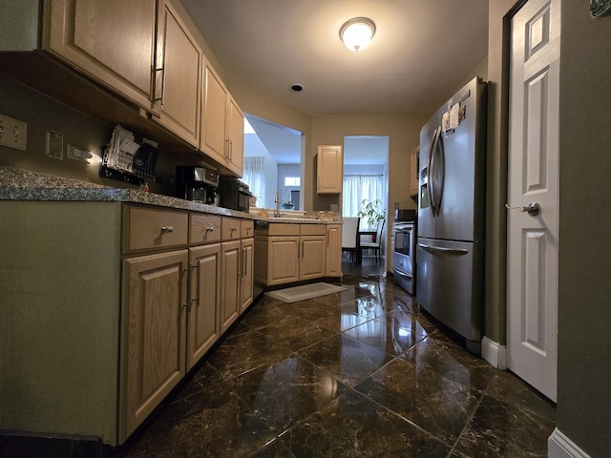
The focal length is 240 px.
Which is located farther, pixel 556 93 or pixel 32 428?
pixel 556 93

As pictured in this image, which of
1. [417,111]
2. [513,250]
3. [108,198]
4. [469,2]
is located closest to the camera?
[108,198]

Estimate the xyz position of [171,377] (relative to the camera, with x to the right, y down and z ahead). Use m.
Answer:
(-0.54, 0.59, 0.94)

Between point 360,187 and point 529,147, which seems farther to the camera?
point 360,187

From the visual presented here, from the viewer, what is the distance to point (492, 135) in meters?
1.41

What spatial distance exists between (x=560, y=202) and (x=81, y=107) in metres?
1.98

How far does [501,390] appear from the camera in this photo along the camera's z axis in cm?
111

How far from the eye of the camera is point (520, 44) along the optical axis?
125 centimetres

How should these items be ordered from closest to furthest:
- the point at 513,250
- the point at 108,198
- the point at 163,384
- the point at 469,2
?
the point at 108,198 < the point at 163,384 < the point at 513,250 < the point at 469,2

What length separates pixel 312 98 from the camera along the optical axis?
11.4 feet

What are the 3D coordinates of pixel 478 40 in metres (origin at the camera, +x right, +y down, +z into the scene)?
(1.73, -1.88, 2.35)

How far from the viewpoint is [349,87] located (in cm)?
317

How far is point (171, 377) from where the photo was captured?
0.94 meters

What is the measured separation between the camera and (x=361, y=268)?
15.2 ft

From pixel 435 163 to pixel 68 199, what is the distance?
7.06ft

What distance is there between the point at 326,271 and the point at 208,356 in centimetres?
216

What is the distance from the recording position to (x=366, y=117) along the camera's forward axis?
13.0 feet

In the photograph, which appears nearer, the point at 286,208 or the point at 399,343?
the point at 399,343

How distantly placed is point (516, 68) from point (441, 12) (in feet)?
4.05

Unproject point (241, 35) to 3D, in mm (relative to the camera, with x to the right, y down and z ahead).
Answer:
(-642, -1927, 2350)

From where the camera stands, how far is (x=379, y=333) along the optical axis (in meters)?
1.70

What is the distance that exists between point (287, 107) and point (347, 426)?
12.7 feet

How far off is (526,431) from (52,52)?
6.90 ft
